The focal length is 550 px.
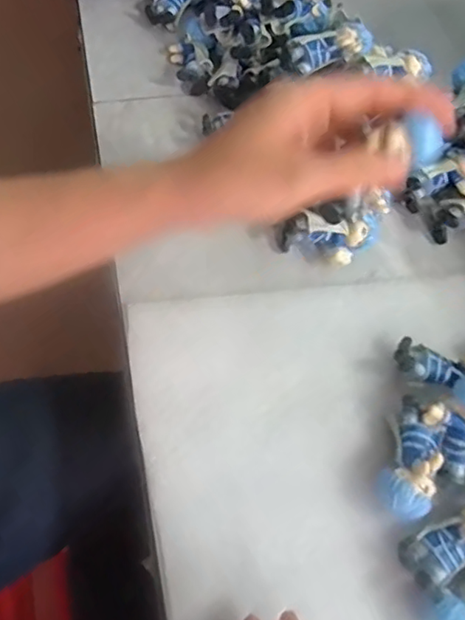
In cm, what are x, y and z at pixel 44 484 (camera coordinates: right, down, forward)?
(-17.7, 15.9, 51.5)

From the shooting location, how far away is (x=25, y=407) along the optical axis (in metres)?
0.528

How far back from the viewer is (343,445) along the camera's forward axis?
1.226 feet

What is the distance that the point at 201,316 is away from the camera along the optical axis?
0.371 m

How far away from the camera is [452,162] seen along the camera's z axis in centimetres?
43.0

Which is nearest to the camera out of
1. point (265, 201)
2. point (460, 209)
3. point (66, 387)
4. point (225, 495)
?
point (265, 201)

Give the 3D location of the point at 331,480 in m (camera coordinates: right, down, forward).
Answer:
(0.051, 0.095, 0.366)

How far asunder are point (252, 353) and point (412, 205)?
0.166 m

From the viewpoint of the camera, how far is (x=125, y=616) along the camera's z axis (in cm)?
64.0

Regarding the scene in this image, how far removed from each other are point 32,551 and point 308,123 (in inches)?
17.89

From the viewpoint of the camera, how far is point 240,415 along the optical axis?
1.194 ft

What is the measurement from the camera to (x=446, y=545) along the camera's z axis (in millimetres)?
352

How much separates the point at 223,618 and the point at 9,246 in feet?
0.751

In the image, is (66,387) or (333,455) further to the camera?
(66,387)

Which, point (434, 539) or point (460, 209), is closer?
point (434, 539)

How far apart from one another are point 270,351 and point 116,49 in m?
0.273

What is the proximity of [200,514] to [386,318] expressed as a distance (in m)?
0.175

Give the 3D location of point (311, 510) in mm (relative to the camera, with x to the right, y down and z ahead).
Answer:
(39, 111, 359)

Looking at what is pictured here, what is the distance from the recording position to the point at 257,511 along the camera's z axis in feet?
1.160

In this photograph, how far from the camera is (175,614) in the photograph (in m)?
0.323

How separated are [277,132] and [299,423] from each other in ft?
0.618

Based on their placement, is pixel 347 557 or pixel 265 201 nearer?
pixel 265 201

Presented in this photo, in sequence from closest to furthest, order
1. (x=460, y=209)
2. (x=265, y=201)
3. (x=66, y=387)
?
(x=265, y=201), (x=460, y=209), (x=66, y=387)
